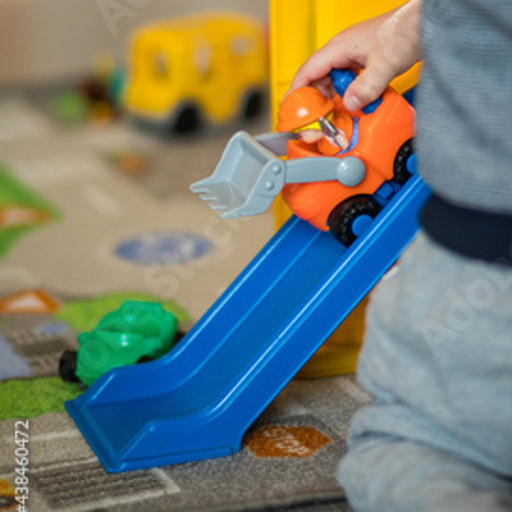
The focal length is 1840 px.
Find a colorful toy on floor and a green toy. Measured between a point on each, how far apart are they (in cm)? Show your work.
Colorful toy on floor: at (298, 255), depth ~ 116.0 cm
Green toy: at (121, 341), depth ~ 119.6 cm
Gap across the image ~ 12.9 cm
Depth gap = 119.6 - 116.0 = 3.6 cm
Distance = sqrt(gap across the image**2 + depth gap**2) = sqrt(12.9**2 + 3.6**2) = 13.4 cm
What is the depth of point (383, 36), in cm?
110.8
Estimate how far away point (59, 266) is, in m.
1.429
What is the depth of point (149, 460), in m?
1.107
